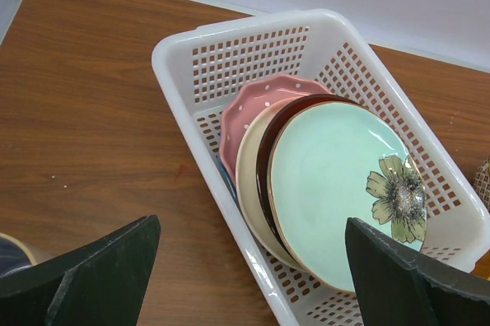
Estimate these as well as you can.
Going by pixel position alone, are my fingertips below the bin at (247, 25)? Yes.
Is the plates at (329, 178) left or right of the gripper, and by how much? I'd say 0.072 meters to the right.
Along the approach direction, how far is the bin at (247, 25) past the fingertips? About 0.287 meters, forward only.
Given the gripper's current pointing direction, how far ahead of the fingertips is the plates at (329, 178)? 0.135 meters.
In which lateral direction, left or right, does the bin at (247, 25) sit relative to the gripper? left
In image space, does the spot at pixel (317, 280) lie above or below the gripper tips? The spot at pixel (317, 280) appears below the gripper tips in the image.
